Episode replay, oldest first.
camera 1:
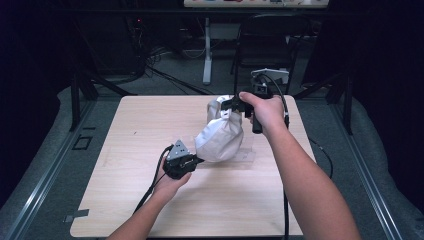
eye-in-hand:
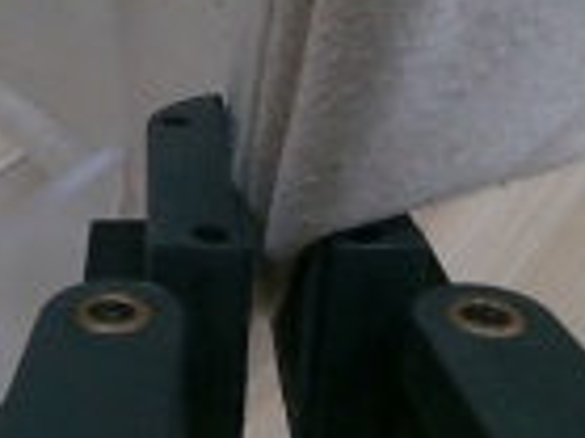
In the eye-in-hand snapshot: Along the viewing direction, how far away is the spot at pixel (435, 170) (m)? about 0.092 m
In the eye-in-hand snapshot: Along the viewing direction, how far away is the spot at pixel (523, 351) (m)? about 0.075 m
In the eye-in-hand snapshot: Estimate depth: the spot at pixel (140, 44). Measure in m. about 0.173 m
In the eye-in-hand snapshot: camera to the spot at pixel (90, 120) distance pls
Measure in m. about 0.180 m
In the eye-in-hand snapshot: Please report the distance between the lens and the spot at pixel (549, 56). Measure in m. about 0.087 m
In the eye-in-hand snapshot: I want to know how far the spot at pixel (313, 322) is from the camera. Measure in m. about 0.089 m
